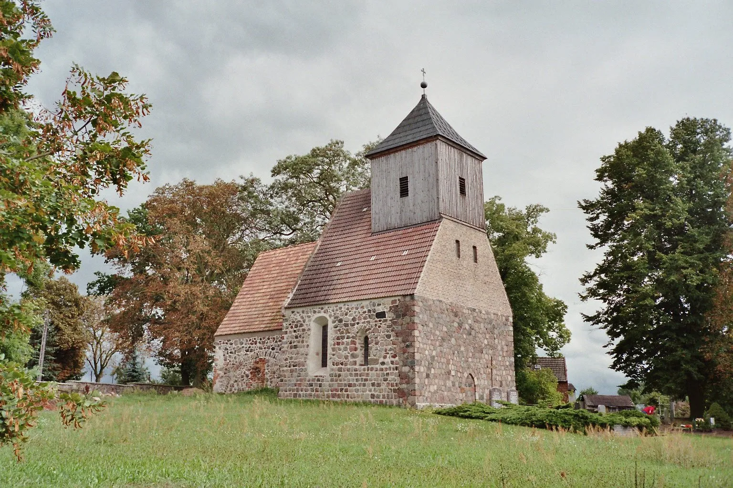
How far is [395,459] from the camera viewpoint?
9.42 m

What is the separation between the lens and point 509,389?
2269 cm

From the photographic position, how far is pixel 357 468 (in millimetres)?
8461

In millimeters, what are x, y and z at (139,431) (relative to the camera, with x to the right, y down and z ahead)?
(-4389, 3623, 11828)

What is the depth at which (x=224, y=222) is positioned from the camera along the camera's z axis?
117 feet

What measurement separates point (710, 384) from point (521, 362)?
8.14 meters

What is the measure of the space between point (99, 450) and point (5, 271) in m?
3.68

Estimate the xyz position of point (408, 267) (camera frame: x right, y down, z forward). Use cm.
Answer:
(139, 77, 2034)

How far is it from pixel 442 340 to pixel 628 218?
943cm

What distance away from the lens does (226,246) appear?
35.3 metres

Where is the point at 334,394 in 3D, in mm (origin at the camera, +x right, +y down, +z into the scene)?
(-1086, 5094, 20625)

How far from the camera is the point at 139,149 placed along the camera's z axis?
19.4 ft

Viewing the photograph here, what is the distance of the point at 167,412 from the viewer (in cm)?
1609

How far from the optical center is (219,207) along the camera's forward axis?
35031 mm

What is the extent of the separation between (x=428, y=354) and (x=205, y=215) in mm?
19924

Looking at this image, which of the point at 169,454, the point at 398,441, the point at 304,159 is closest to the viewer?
the point at 169,454

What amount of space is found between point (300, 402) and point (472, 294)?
7.16 m

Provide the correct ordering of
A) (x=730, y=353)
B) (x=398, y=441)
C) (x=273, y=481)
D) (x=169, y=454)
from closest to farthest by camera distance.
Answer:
(x=273, y=481)
(x=169, y=454)
(x=398, y=441)
(x=730, y=353)

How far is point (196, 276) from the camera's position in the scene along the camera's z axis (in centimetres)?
3262

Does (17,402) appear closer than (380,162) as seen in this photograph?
Yes

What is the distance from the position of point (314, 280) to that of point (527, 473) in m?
15.1

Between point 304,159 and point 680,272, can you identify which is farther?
point 304,159

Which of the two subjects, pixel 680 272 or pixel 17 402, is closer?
pixel 17 402
